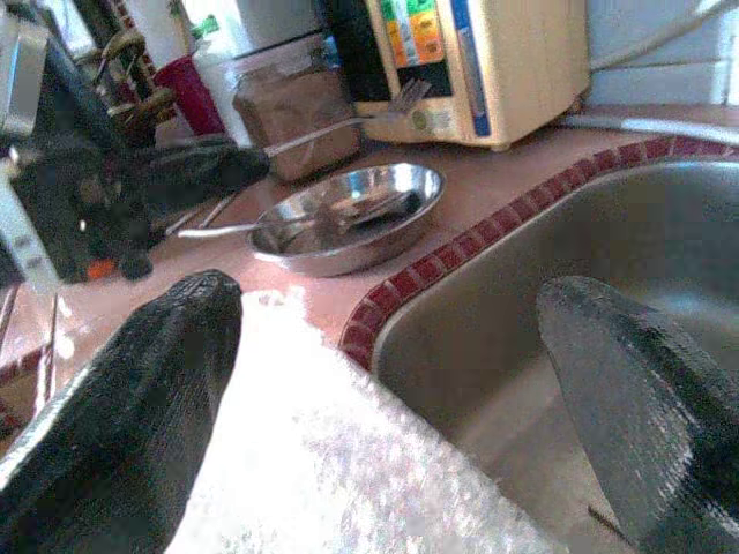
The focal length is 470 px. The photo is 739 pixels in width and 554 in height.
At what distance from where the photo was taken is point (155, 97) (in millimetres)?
599

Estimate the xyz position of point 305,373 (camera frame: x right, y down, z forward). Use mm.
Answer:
(-24, 42, 188)

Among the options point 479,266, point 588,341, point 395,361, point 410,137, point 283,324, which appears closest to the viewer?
point 588,341

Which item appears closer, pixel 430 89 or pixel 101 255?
pixel 101 255

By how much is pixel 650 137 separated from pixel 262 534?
39.3cm

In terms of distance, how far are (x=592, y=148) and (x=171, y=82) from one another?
0.599 metres

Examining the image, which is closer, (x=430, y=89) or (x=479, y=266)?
(x=479, y=266)

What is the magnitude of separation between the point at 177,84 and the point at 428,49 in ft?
1.497

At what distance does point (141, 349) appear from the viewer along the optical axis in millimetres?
67

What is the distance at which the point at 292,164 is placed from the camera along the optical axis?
20.52 inches

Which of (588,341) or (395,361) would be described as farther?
(395,361)

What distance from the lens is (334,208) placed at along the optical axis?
39.4 centimetres

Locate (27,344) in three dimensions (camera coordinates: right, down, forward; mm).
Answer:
(-297, 66, 406)

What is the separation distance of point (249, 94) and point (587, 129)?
13.51 inches

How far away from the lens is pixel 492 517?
0.126 metres

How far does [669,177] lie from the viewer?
1.149 feet

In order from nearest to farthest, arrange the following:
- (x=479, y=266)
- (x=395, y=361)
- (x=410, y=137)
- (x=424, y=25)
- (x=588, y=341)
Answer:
(x=588, y=341) → (x=395, y=361) → (x=479, y=266) → (x=424, y=25) → (x=410, y=137)

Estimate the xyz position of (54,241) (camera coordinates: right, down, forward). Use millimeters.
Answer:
(-147, -13, 218)

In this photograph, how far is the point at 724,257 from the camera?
348 mm

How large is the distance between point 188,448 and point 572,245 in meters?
0.362

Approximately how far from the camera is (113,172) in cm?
22.9

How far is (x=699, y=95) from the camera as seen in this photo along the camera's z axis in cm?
39.3

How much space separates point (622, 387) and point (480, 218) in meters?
0.285
